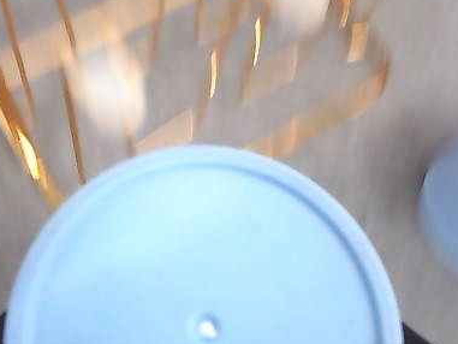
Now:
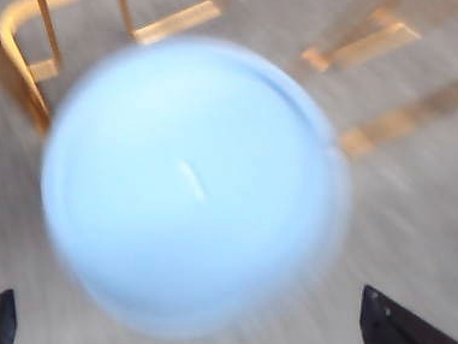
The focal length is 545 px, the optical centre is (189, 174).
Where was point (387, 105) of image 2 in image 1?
[285, 123]
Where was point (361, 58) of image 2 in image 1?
[260, 93]
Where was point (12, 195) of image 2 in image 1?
[3, 221]
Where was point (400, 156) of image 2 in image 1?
[301, 159]
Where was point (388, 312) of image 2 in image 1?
on the gripper
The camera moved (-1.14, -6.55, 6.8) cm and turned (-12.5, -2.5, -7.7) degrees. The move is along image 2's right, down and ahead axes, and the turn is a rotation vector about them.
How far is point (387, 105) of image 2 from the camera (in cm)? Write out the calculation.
Match in image 1: (285, 123)
Lens distortion: small
Corrected for the turn = (285, 123) rotated by (12.5, 2.5, 7.7) degrees = (329, 14)
Disparity in y = 14 - 105 = -91 px
Pixels from centre = 14 - 174 = -160 px
Depth = (focal length * move down - pixels from centre * move ahead) / disparity = (545 * (-6.55) - (-160) * 6.8) / (-91) = (-3569.75 - (-1088)) / (-91) = -2481.75 / (-91) = 27.3 cm
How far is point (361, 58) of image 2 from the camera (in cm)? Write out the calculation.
Match in image 1: (260, 93)
Lens distortion: small
Corrected for the turn = (260, 93) rotated by (12.5, 2.5, 7.7) degrees = (308, -23)
Disparity in y = -23 - 58 = -81 px
Pixels from centre = -23 - 174 = -197 px
Depth = (focal length * move down - pixels from centre * move ahead) / disparity = (545 * (-6.55) - (-197) * 6.8) / (-81) = (-3569.75 - (-1339.6)) / (-81) = -2230.15 / (-81) = 27.5 cm
